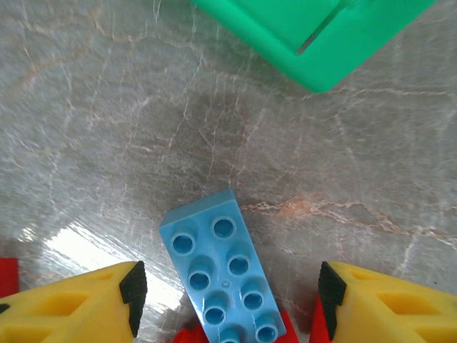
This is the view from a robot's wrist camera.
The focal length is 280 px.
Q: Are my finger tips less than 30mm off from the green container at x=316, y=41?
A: no
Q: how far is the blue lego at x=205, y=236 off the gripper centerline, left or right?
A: left: 10mm
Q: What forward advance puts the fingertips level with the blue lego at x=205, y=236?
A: 16mm
